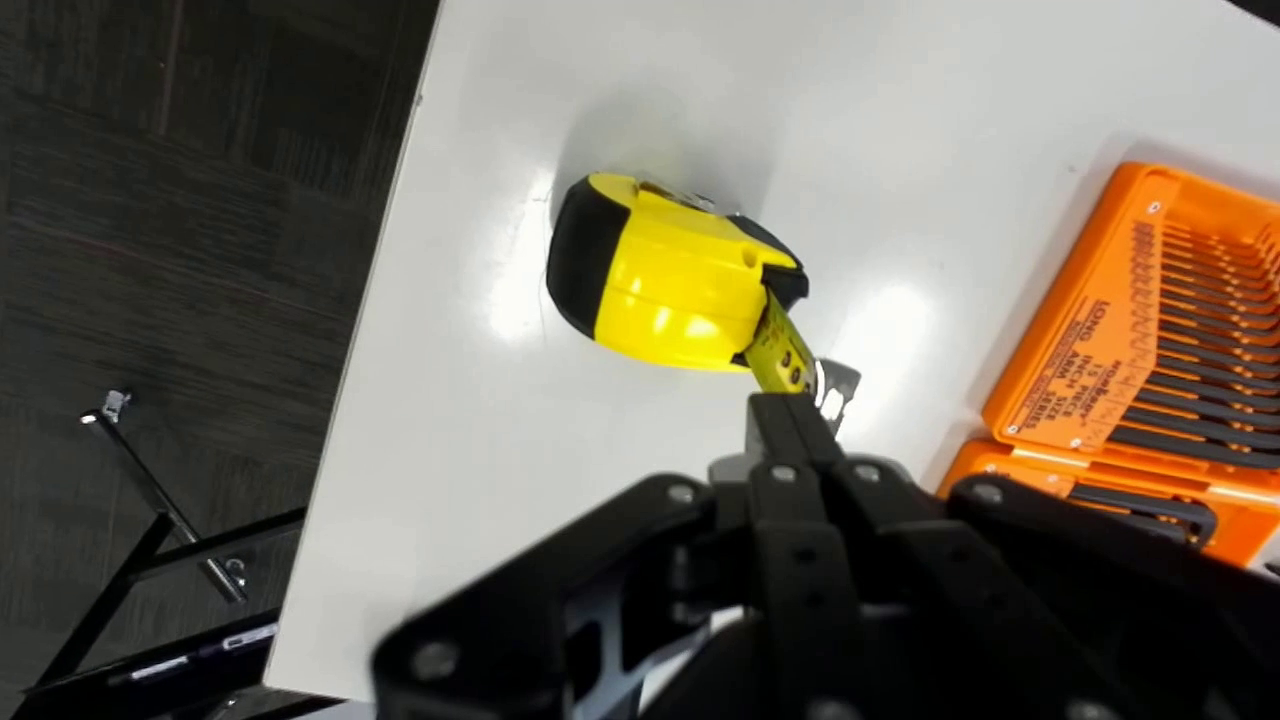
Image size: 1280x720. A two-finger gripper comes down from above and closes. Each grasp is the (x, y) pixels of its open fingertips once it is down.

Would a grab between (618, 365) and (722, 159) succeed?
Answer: Yes

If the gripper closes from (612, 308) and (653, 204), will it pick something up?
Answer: No

